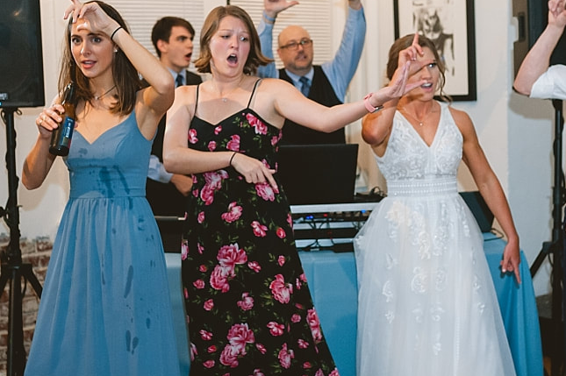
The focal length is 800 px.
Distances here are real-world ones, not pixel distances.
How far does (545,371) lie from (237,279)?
2298mm

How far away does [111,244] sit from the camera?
258cm

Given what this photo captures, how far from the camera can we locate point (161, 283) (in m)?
2.65

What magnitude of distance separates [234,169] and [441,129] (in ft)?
3.01

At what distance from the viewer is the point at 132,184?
267 centimetres

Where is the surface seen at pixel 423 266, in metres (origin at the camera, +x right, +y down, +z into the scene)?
(0.54, 0.30, 3.06)

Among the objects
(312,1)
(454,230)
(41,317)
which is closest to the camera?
(41,317)

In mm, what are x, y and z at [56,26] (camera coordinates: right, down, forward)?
(-1204, -859, 4233)

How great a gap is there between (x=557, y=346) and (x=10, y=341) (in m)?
2.65

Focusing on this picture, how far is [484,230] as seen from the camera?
361 centimetres

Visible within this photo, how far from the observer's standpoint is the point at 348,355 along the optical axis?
3.36 m

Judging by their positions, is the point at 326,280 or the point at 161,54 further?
the point at 161,54

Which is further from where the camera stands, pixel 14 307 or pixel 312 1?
pixel 312 1

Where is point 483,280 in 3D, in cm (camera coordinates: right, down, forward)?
(77, 35, 307)

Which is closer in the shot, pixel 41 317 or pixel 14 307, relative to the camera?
pixel 41 317

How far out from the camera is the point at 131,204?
2651 millimetres

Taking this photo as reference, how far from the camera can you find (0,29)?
3.28 metres

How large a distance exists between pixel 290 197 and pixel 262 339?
2.41 ft

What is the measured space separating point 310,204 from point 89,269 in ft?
3.68

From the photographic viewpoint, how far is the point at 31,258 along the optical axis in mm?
4273

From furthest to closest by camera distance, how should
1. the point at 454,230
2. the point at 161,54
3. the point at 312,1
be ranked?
the point at 312,1, the point at 161,54, the point at 454,230

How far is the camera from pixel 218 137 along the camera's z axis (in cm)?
281

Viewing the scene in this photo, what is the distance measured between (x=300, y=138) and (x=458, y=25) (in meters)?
1.30
